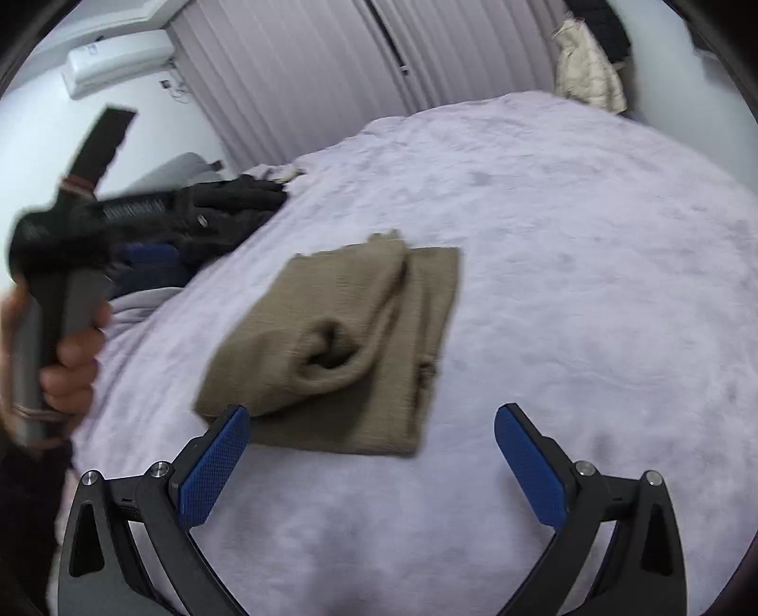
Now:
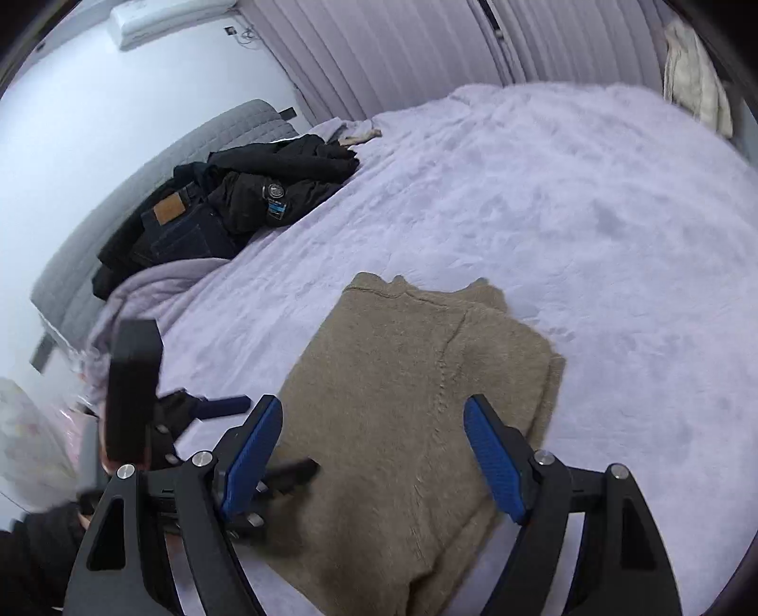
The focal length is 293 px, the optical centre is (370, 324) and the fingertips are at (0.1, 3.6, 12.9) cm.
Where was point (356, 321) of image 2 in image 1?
[296, 276]
